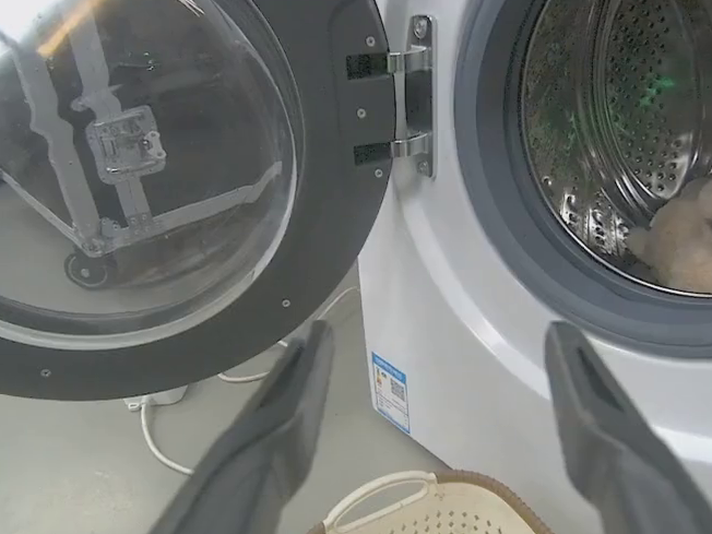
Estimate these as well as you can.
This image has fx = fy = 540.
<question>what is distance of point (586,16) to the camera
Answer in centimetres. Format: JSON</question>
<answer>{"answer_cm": 71.8}</answer>
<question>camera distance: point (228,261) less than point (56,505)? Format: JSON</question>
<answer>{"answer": true}</answer>
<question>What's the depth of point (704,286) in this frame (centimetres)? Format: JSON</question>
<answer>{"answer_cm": 48.2}</answer>
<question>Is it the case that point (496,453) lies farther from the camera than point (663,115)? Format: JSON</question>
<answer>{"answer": false}</answer>
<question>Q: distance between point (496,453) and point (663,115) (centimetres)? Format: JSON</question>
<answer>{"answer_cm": 49.8}</answer>
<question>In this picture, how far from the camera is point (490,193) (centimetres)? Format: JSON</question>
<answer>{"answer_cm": 48.5}</answer>
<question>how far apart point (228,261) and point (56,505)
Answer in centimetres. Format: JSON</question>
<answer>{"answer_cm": 55.4}</answer>
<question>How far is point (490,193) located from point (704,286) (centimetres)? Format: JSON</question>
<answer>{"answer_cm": 23.2}</answer>
